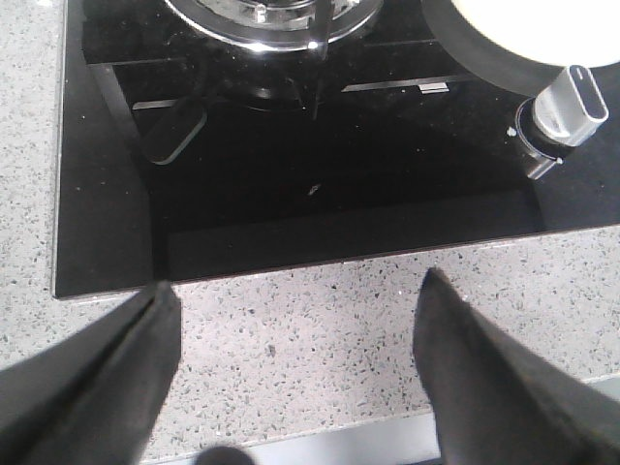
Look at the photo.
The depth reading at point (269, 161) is 29.6 cm.
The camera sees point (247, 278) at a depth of 26.6 cm.
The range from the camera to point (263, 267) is 26.8 cm.
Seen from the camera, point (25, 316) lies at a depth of 25.0 cm.
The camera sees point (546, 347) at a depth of 26.6 cm.
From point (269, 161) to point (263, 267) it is 6.9 cm.
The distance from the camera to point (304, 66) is 32.8 cm.
